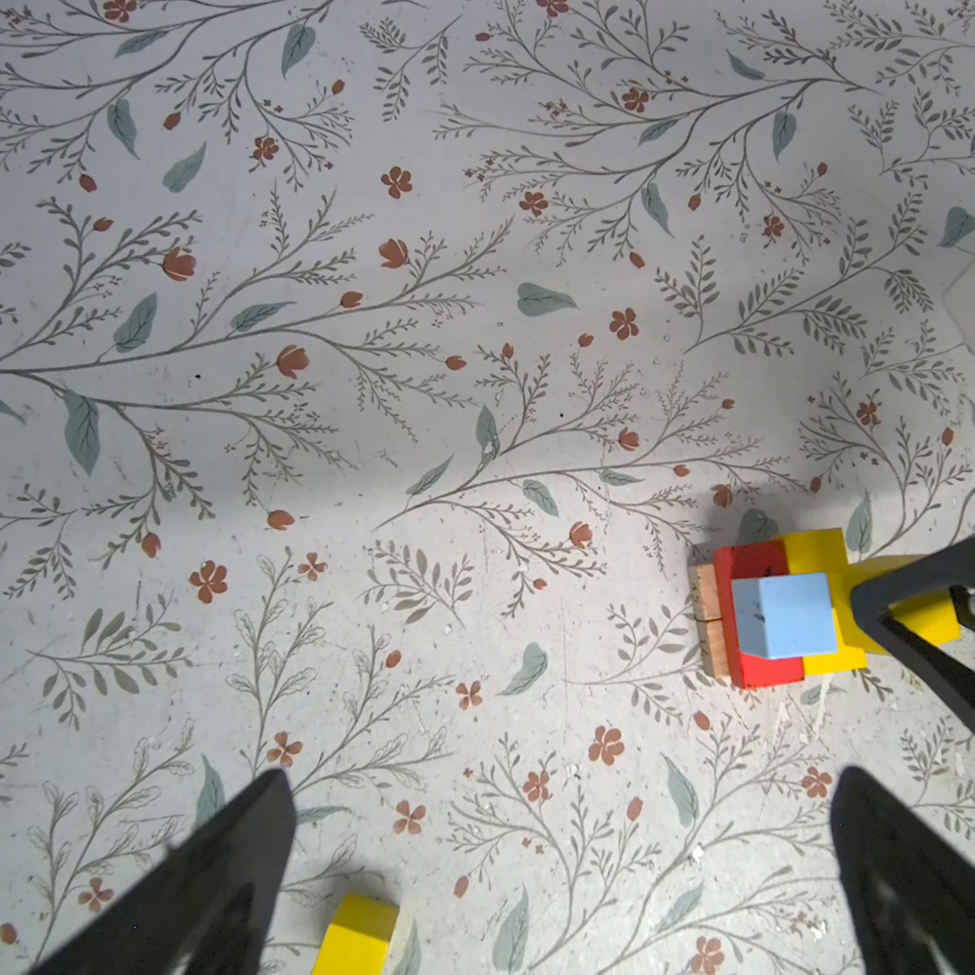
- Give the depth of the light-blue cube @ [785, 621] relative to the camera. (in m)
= 0.218
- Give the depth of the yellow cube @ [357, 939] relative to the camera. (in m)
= 0.213
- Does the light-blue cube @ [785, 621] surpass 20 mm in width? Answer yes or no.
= Yes
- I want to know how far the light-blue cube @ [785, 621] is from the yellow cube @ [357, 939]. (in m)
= 0.204
